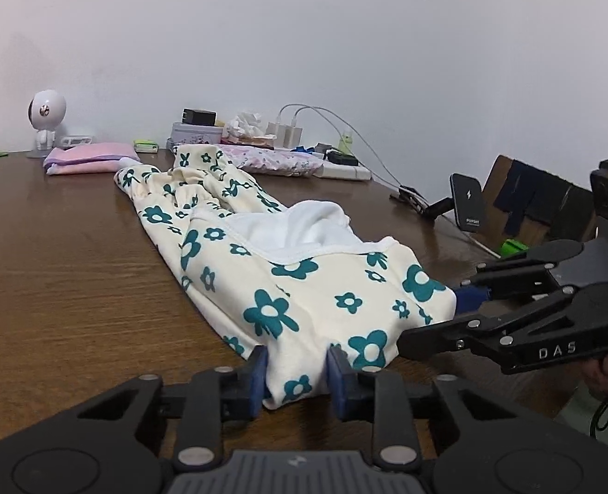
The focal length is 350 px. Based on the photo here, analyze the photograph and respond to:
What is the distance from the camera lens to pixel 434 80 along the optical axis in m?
0.876

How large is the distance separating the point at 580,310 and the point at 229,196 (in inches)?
11.94

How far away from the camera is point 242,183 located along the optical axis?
0.358 m

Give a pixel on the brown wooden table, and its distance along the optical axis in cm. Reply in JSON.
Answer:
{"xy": [45, 259], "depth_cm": 20.2}

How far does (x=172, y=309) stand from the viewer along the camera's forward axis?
0.626 ft

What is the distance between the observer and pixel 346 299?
0.188 meters

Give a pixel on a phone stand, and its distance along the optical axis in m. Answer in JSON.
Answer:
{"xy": [469, 201], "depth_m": 0.445}

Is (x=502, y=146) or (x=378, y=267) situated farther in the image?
(x=502, y=146)

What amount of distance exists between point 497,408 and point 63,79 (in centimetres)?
79.0

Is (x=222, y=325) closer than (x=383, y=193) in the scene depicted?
Yes

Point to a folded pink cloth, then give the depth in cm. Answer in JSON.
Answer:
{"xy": [86, 159], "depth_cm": 41.3}

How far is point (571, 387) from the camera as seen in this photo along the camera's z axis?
0.611ft

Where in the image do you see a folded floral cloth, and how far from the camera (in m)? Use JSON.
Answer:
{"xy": [272, 159], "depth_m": 0.566}

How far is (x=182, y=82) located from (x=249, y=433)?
703mm

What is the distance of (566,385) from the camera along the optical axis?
0.188 metres

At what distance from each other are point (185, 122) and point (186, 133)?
0.046 meters

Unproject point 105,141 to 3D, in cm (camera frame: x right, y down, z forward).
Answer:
(-41.3, -22.8, 61.4)

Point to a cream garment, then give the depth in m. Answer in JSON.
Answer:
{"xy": [300, 282], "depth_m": 0.196}

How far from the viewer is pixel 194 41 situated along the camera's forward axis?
1.977ft

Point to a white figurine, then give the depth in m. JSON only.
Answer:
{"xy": [45, 120], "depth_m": 0.453}

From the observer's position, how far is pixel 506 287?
0.206 metres

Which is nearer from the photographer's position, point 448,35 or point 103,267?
point 103,267

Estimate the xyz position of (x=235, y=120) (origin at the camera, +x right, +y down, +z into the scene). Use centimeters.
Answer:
(-14.1, -26.3, 67.4)
